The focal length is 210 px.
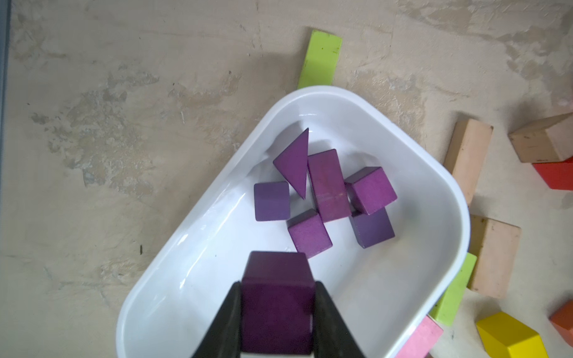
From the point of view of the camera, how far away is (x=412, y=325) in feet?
0.476

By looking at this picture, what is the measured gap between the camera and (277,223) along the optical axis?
0.204 m

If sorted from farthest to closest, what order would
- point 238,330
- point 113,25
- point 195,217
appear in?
point 113,25, point 195,217, point 238,330

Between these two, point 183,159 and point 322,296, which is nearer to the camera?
point 322,296

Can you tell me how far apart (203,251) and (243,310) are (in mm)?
137

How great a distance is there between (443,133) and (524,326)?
170 mm

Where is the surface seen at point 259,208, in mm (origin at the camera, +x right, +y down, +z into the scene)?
(-23, 23, 173)

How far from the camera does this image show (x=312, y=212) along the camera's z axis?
0.615 ft

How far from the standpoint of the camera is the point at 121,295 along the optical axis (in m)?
0.205

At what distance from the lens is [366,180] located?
0.177m

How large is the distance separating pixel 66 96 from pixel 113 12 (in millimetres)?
93

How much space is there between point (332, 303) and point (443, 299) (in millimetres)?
163

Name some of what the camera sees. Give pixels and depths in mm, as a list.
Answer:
- storage bin (196, 269): 203 mm
- dark purple cube (277, 314): 81 mm

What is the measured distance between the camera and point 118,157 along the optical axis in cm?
20.2

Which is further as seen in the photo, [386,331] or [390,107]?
[390,107]

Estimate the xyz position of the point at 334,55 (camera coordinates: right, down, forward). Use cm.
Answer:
(4.3, -10.5, 18.9)

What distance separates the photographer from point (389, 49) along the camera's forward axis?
20.4cm

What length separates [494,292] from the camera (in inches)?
7.29
